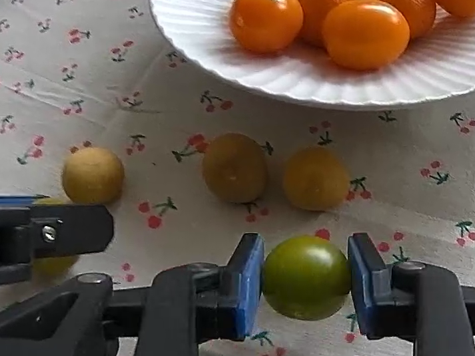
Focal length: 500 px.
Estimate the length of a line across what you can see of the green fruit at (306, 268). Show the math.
True span ~ 2.4 cm
Endpoints: (306, 235), (306, 320)
Span in the image = 320 - 235 = 85 px
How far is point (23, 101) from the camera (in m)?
0.250
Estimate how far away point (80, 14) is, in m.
0.300
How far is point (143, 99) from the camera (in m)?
0.245
